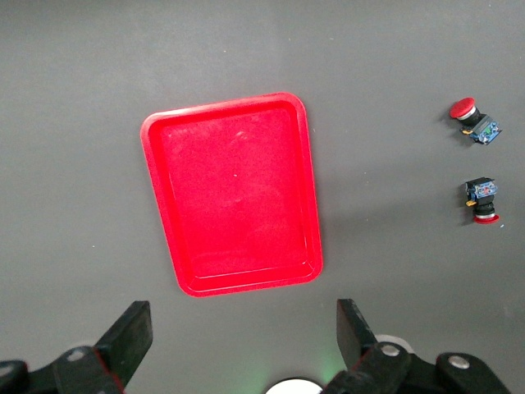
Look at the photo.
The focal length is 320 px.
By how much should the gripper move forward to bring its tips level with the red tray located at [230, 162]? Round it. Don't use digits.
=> thirty-nine centimetres
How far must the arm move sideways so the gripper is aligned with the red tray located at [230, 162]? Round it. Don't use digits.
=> left by five centimetres
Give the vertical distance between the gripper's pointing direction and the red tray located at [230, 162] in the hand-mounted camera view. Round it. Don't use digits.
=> up by nine centimetres
